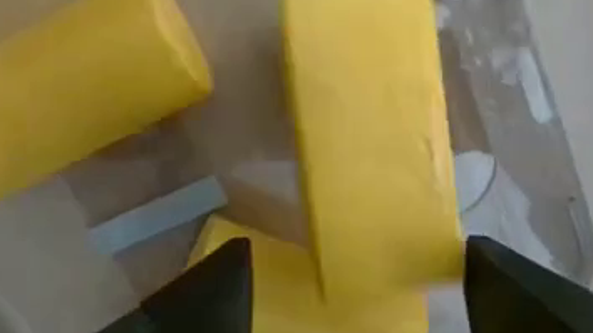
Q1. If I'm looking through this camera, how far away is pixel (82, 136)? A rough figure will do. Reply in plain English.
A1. Maybe 121 mm.

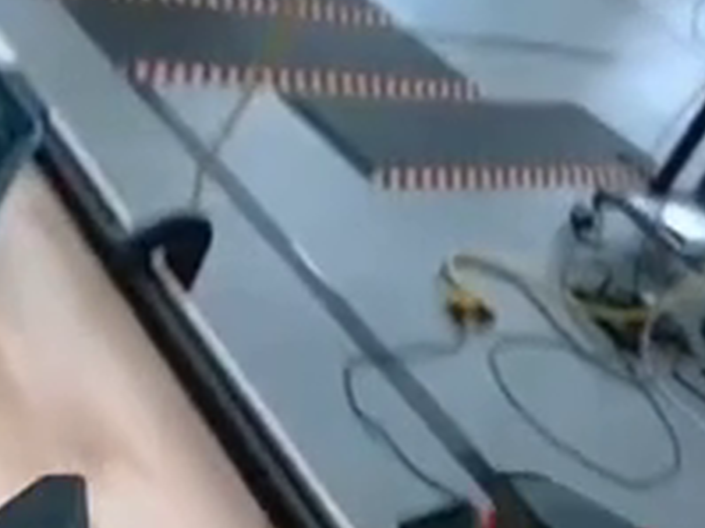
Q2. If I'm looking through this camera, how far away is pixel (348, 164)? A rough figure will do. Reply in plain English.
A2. Maybe 3420 mm.

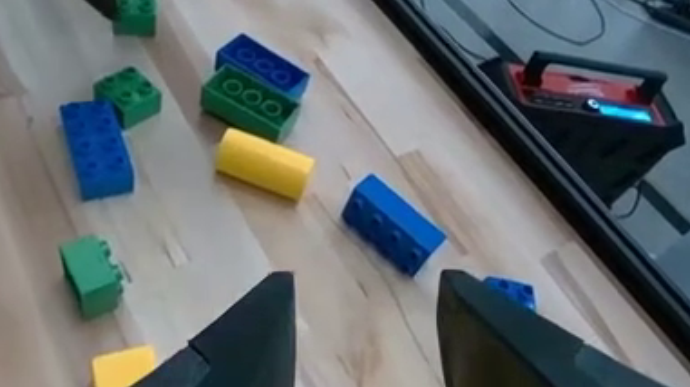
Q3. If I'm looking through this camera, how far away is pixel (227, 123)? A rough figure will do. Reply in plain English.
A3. Maybe 421 mm.

